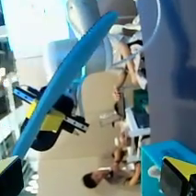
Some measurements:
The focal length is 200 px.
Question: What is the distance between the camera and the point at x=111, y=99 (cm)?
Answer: 245.6cm

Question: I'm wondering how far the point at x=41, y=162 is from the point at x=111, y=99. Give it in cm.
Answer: 140.9cm

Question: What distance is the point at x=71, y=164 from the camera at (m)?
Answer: 2.744m

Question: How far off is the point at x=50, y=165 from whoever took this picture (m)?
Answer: 2.698m

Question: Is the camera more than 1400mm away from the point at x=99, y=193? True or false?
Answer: true

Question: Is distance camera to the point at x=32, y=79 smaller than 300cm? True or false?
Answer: true

